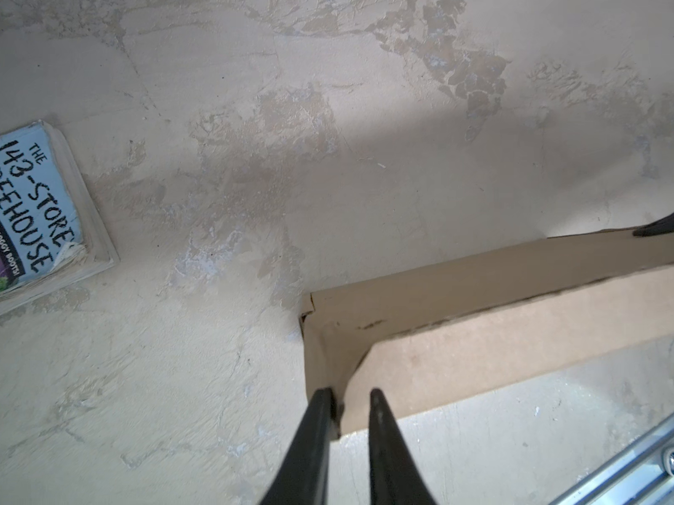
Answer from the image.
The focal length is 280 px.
How far to go forward till I'm level with the book?
=> 14.4 cm more.
How far to go forward till I'm level with the plain brown cardboard box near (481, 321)?
=> 3.7 cm more.
to reach the plain brown cardboard box do the jaws go right? Write 1 for yes and 0 for no.
=> 1
how much to nudge the hand left or right for the book
=> For the book: 24.7 cm left.
